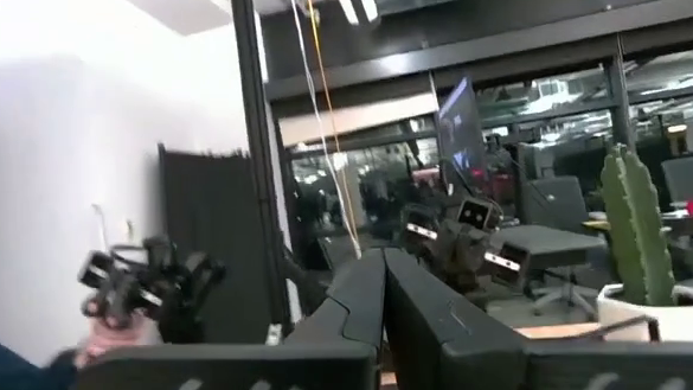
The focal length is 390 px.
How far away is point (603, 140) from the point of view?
3.611m

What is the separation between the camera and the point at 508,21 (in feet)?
11.820

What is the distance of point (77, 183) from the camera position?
101.78 inches

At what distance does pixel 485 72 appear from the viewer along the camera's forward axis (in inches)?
145.52

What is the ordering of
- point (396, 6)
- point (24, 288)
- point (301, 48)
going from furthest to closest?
point (301, 48)
point (396, 6)
point (24, 288)

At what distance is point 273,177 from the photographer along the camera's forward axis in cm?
79.8

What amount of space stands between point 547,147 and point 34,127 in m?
4.230

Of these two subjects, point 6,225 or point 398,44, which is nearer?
point 6,225

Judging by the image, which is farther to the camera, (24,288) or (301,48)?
(301,48)

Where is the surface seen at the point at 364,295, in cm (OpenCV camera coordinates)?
(0.3, 2.0, 7.5)

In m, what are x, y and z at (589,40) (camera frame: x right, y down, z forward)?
(2.249, -1.426, 3.521)

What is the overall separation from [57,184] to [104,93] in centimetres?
74.4

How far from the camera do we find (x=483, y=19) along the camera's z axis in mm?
3646

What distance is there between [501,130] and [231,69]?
2.803 m

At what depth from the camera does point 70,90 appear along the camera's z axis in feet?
8.577

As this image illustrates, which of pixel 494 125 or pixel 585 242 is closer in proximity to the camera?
pixel 585 242

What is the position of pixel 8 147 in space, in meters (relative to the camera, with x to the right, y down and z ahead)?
(-2.322, -0.325, 2.638)

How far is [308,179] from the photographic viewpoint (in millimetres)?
4020

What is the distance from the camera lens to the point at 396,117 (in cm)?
381.8

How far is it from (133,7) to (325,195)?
233.8cm

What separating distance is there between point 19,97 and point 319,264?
278.3 centimetres

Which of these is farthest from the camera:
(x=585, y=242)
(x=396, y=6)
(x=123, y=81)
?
(x=396, y=6)

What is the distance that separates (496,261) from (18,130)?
3.267 meters
